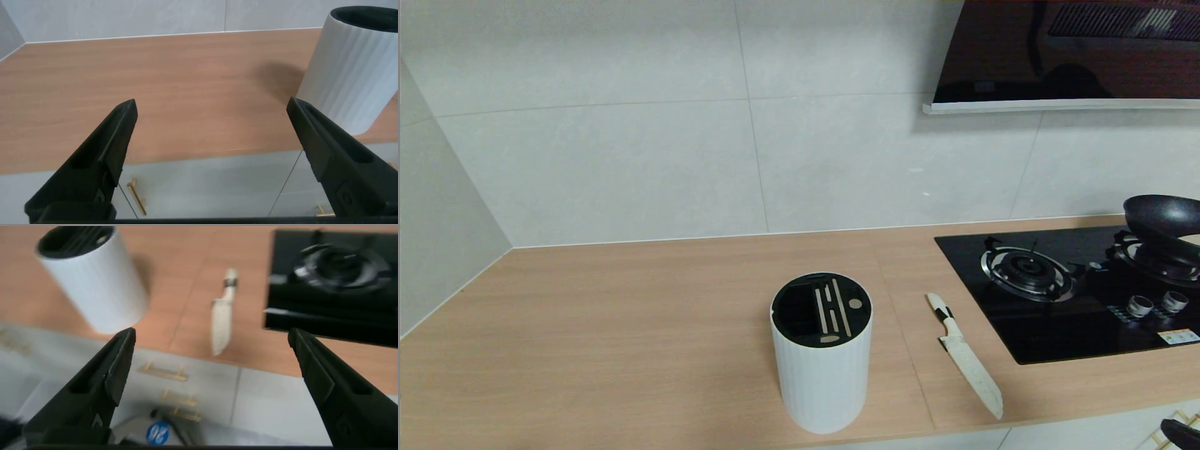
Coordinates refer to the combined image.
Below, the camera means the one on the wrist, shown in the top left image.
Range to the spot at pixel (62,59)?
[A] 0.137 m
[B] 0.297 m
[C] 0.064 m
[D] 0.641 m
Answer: D
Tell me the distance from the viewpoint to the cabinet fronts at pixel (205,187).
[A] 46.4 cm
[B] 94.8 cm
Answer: A
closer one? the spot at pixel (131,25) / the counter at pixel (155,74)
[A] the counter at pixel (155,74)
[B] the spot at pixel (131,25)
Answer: A
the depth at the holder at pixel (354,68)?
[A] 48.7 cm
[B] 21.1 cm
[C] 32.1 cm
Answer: C
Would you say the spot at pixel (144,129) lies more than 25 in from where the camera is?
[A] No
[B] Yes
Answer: A
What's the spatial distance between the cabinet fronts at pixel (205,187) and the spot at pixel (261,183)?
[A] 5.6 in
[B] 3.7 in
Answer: A
